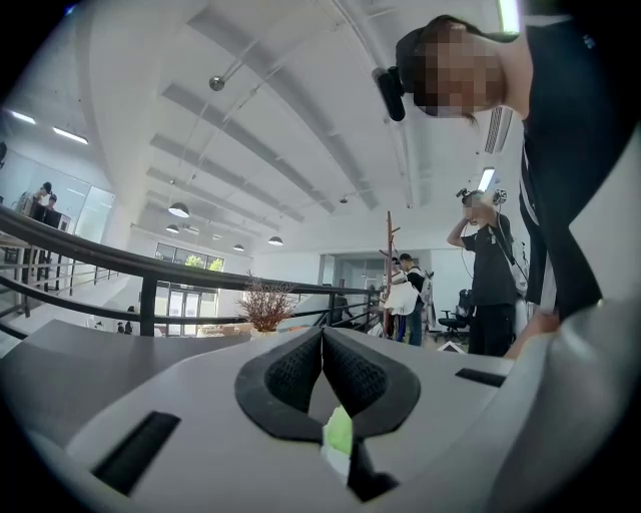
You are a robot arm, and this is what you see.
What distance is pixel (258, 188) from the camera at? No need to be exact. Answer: 446 cm
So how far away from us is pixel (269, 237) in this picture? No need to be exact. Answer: 687 cm
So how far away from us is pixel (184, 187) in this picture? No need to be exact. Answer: 366 cm
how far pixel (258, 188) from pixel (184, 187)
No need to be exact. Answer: 250 cm
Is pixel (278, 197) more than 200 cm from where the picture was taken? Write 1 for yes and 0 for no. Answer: 1
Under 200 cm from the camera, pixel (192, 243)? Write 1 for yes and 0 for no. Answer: 0
